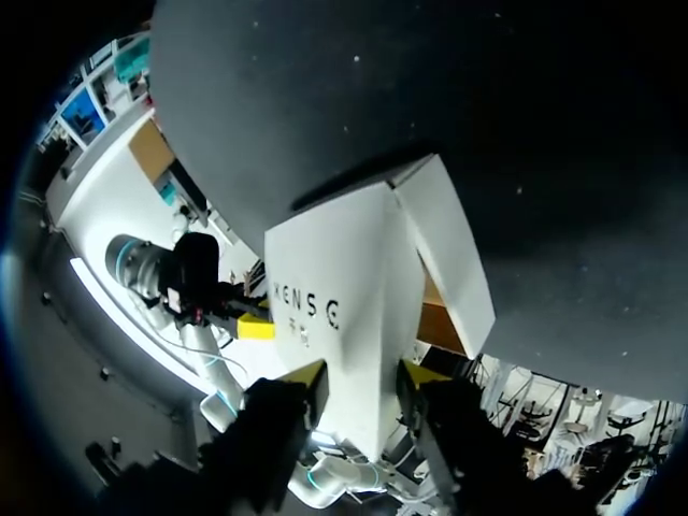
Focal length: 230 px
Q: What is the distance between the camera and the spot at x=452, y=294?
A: About 4.2 in.
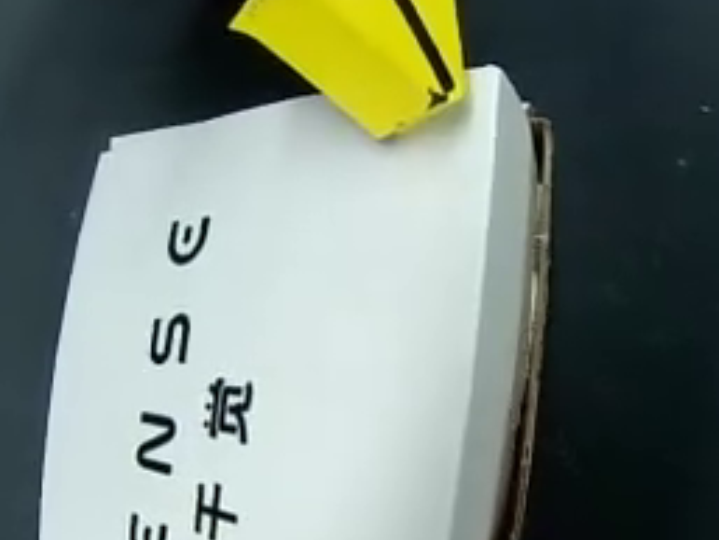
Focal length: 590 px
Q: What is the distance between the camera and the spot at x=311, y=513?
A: About 4.1 in.
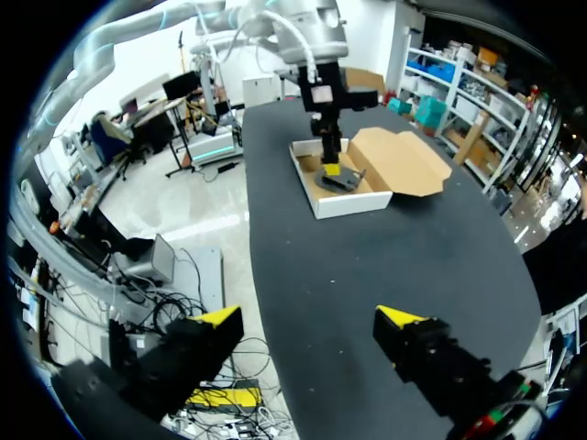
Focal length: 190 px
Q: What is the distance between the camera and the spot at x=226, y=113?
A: About 62.6 in.
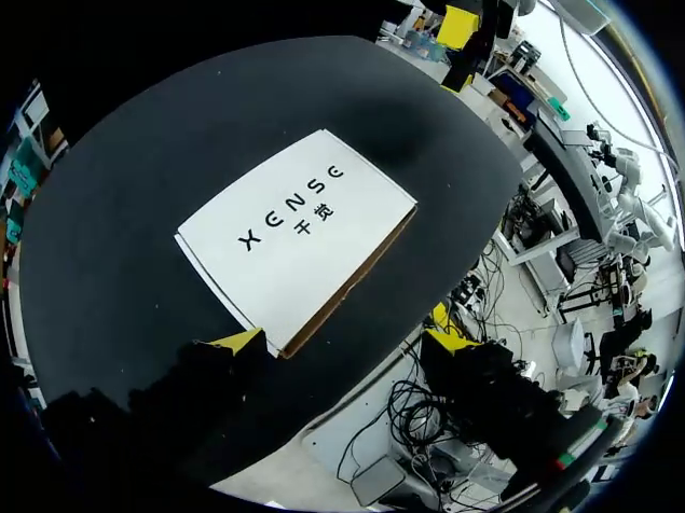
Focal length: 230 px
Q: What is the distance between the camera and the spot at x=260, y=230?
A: About 7.2 in.
